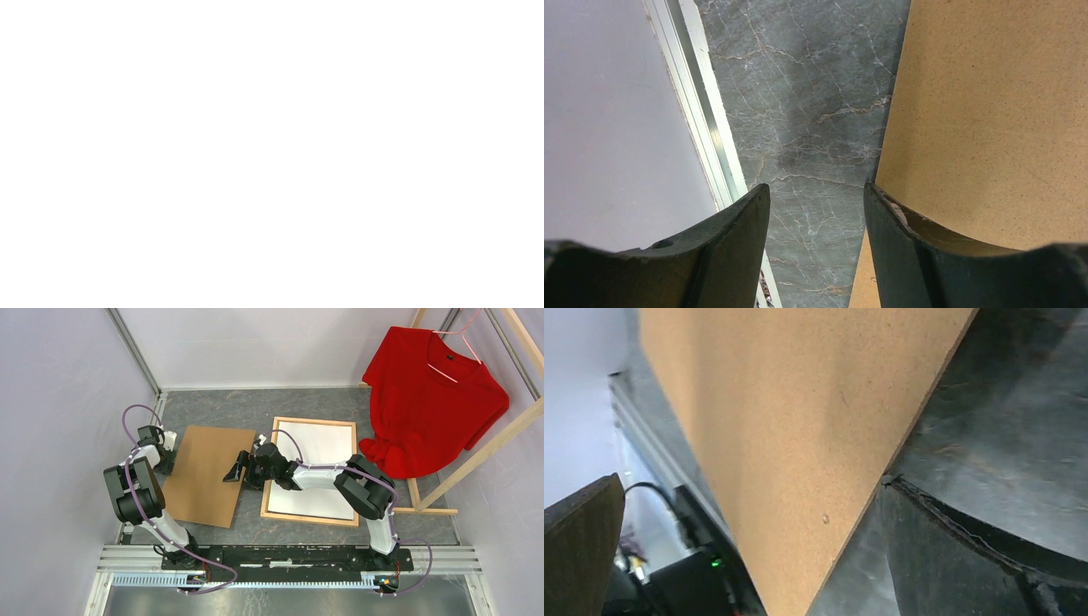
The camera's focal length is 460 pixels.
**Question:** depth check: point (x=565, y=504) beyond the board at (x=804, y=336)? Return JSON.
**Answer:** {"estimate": false}

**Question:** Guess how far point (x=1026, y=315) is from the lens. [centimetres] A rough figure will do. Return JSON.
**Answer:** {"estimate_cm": 14}

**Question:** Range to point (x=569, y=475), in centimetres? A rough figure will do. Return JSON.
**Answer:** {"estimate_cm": 60}

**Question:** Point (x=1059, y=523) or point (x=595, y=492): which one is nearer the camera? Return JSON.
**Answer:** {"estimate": "point (x=595, y=492)"}

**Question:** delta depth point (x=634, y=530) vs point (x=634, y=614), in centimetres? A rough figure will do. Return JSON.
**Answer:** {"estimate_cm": 36}

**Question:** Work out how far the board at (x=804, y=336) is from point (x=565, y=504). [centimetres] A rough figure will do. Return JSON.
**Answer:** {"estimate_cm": 13}

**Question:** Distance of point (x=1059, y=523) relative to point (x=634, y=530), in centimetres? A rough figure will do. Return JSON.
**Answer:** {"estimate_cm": 64}

